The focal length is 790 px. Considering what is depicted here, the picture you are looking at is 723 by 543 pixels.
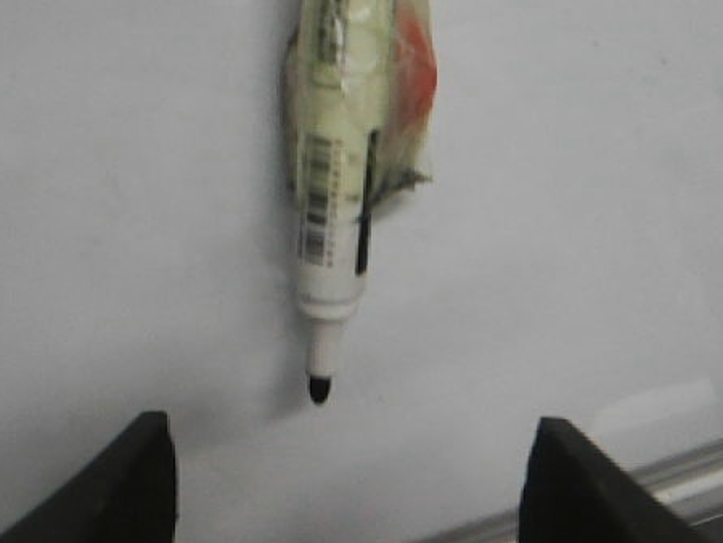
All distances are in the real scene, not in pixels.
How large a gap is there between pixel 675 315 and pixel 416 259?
0.068 m

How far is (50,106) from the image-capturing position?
149mm

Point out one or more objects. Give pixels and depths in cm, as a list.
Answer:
- uncapped black-tipped marker [331, 182]: 14.1 cm

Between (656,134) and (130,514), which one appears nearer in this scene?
(130,514)

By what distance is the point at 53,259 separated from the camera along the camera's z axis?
0.530ft

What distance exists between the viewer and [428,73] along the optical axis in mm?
151

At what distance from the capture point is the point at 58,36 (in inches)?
5.70

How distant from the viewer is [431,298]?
181mm

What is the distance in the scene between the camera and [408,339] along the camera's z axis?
0.605ft

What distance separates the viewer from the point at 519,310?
0.186m

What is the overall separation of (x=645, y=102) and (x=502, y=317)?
5.7cm

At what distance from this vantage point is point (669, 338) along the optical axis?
197mm

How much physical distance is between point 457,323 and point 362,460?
0.140ft

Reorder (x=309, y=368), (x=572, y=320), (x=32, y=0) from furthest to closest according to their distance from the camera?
1. (x=572, y=320)
2. (x=309, y=368)
3. (x=32, y=0)

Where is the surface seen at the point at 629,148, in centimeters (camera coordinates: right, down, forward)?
(5.8, -2.7, 17.4)

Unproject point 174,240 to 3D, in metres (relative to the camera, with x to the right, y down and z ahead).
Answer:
(-0.039, -0.007, 0.164)

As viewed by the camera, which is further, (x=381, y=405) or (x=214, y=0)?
(x=381, y=405)

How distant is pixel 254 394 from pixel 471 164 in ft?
0.235
